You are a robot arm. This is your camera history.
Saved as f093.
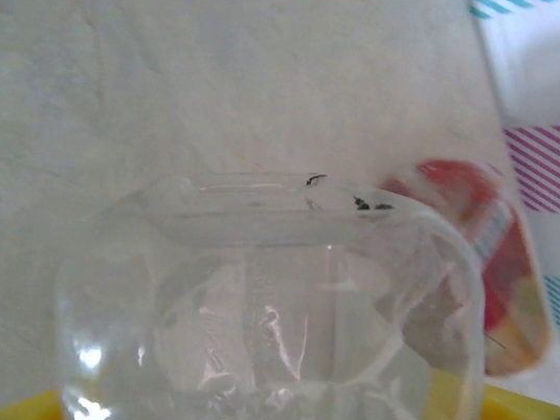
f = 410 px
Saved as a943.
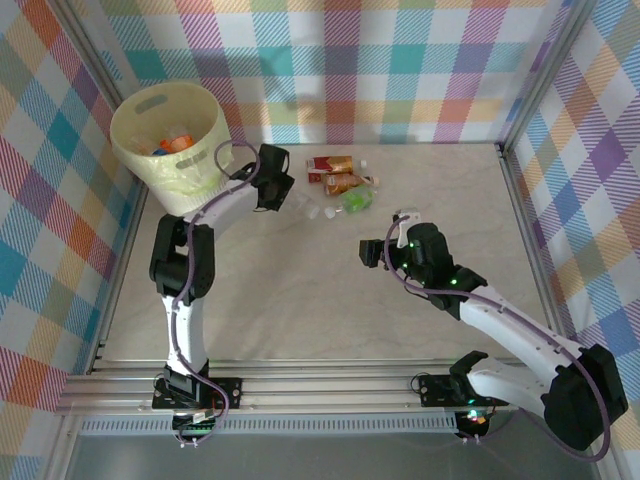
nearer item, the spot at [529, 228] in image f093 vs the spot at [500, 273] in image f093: the spot at [500, 273] in image f093
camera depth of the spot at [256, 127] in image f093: 19 cm
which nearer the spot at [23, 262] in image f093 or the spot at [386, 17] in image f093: the spot at [23, 262] in image f093
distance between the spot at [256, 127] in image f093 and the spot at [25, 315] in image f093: 12 cm
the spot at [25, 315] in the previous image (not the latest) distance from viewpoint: 14 cm
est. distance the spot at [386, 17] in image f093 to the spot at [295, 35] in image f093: 7 cm
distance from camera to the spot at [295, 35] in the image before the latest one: 20 cm
